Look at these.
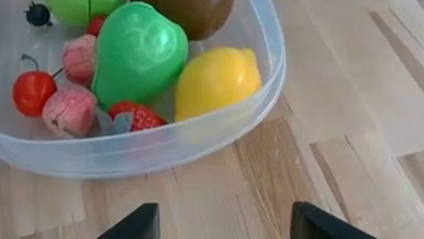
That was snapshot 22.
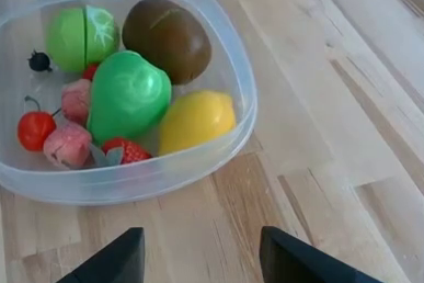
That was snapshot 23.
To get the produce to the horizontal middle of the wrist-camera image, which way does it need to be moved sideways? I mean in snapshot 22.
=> Right.
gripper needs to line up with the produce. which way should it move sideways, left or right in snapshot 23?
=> Left.
